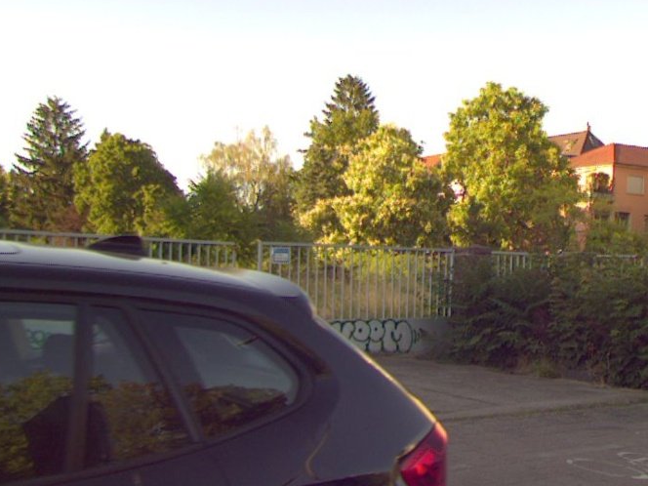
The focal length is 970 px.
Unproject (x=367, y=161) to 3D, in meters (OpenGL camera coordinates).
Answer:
(3.37, 5.68, -71.13)

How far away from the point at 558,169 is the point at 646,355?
1903 inches

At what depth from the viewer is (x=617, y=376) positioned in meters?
11.8

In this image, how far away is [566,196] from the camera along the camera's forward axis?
51.6 m

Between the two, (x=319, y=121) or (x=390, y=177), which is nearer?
(x=390, y=177)

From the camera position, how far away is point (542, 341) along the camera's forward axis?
1315cm

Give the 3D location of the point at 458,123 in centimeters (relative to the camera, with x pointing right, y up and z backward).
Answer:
(877, 734, -6182)

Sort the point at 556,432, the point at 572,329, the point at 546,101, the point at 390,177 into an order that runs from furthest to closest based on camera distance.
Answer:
1. the point at 390,177
2. the point at 546,101
3. the point at 572,329
4. the point at 556,432

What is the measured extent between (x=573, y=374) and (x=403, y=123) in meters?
62.4

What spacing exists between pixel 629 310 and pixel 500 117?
50.2 metres

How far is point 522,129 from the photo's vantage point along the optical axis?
64.1 metres

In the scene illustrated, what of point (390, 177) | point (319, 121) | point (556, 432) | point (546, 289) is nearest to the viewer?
point (556, 432)

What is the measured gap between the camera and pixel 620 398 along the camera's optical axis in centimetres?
1021

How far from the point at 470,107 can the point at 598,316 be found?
50194 mm

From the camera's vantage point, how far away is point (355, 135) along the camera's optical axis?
78928 mm

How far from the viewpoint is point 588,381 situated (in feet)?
38.8

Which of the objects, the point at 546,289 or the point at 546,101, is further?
the point at 546,101

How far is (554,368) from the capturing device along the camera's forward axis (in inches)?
506

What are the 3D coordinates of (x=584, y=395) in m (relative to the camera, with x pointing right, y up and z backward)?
(2.92, -1.63, -10.49)

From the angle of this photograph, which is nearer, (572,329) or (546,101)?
(572,329)

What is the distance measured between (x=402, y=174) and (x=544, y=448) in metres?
62.8

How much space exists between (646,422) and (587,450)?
167 centimetres

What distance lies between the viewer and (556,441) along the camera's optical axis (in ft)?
26.2
